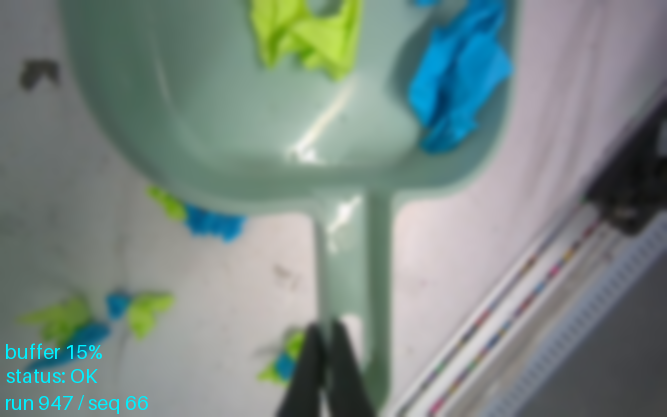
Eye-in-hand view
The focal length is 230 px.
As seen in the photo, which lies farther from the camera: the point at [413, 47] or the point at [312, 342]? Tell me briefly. The point at [413, 47], by depth.
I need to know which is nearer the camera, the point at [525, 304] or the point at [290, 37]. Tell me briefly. The point at [290, 37] is closer to the camera.
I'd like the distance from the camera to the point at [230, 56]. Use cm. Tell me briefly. Depth: 8.8 cm.
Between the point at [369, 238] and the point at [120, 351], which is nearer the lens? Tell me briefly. The point at [369, 238] sits closer.
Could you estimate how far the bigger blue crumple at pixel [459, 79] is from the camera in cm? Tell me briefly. Somewhere near 9.2 cm.
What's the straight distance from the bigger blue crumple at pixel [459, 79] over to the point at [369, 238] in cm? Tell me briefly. Roughly 6.9 cm in a straight line.
